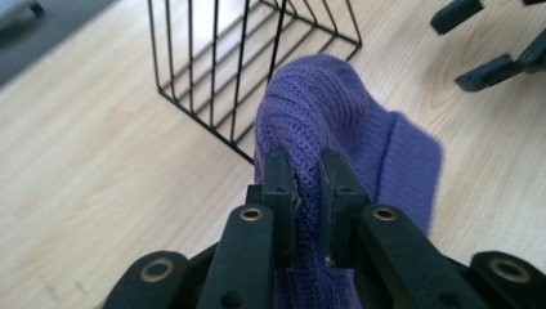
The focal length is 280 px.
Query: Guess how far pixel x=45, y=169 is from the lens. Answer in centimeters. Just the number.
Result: 30.8
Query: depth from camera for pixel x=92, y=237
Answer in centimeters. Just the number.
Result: 26.7
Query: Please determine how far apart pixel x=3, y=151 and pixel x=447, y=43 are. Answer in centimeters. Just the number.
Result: 52.9
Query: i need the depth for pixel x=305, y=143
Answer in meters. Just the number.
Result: 0.105
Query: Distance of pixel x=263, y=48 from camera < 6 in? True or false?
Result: False.
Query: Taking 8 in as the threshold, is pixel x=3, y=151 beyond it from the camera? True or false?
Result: True.
